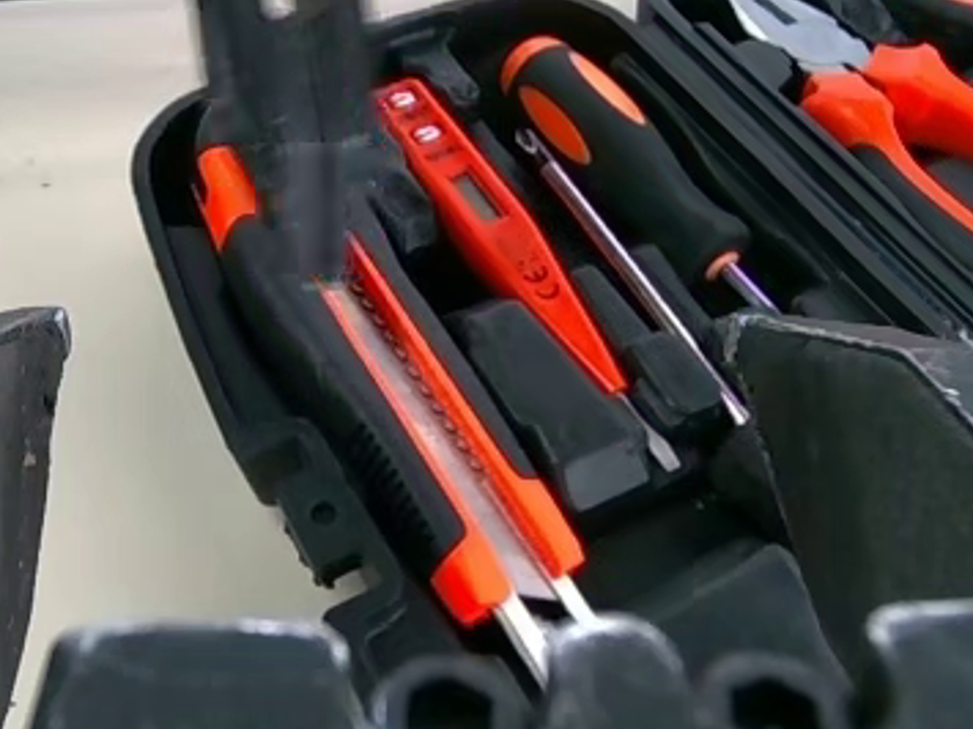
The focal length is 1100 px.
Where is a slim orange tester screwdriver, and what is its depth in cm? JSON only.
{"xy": [478, 220], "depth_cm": 25.3}
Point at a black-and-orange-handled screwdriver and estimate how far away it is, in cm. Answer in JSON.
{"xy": [629, 198], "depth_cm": 26.0}
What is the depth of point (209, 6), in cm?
20.2
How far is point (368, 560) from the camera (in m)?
0.198
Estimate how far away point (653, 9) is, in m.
0.293
